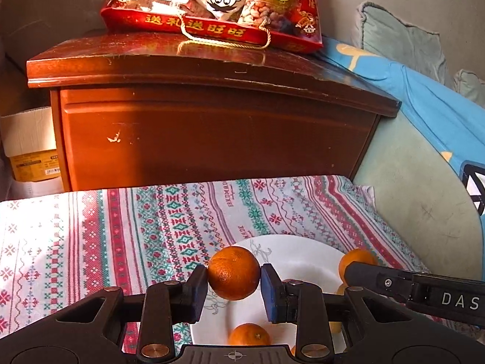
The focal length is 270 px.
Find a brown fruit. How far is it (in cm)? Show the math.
Pixel: (232, 270)
Opposite edges: (234, 246), (234, 300)
Size in pixels = 300 - 246 = 54 px
Physical size ≈ 2.9 cm
Depth = focal length × physical size / size in pixels = 270 × 2.9 / 54 = 14.5 cm
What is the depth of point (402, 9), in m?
0.583
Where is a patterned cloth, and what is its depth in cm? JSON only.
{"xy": [25, 258], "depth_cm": 21.0}
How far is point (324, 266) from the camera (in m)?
0.281
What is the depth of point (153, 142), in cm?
29.6
